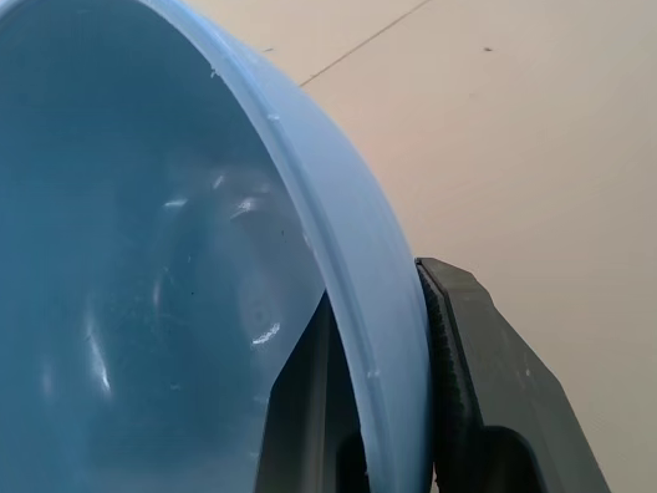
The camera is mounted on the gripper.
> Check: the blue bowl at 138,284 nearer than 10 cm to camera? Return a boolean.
False
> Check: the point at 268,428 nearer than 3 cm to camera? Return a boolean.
False
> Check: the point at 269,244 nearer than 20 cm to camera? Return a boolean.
True
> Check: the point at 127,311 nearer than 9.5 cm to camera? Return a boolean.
False
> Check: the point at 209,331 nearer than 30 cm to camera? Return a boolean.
True
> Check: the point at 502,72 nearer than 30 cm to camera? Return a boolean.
True
